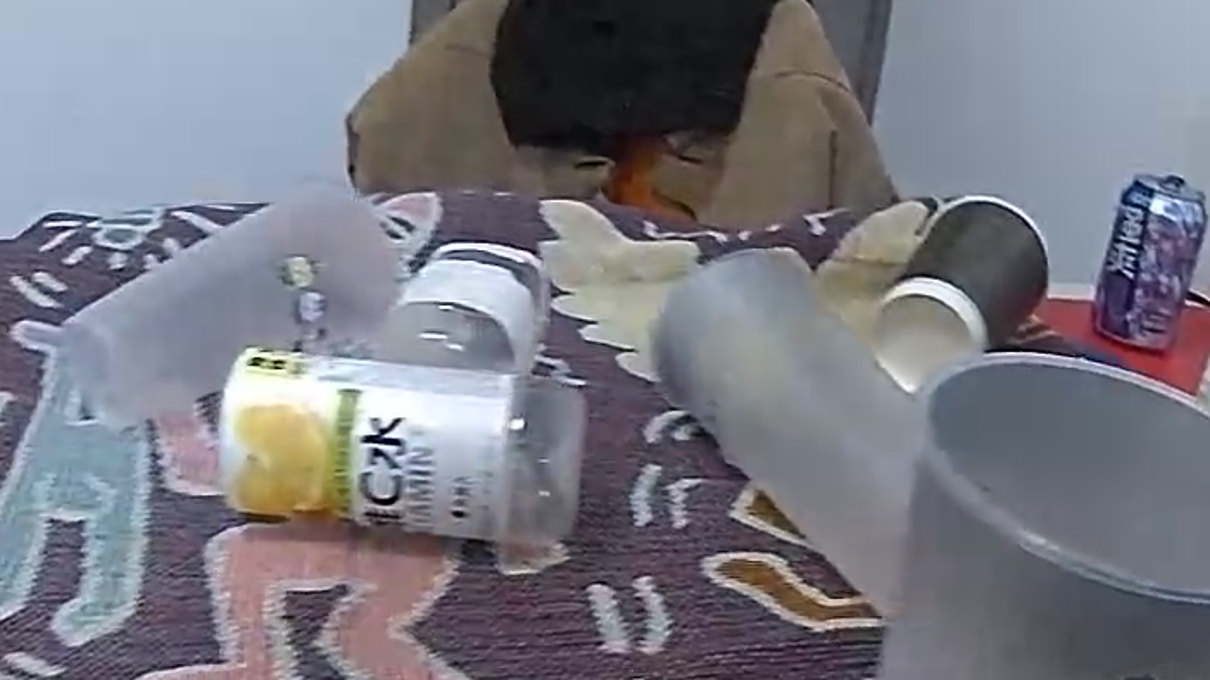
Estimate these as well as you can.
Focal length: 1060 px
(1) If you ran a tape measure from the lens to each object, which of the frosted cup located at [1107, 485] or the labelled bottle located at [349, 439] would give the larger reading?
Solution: The labelled bottle
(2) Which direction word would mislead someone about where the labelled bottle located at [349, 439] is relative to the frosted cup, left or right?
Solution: Right
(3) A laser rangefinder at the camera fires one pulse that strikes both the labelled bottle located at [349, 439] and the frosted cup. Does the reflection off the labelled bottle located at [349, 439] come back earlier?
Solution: No
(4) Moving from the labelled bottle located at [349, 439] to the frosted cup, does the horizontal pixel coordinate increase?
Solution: Yes
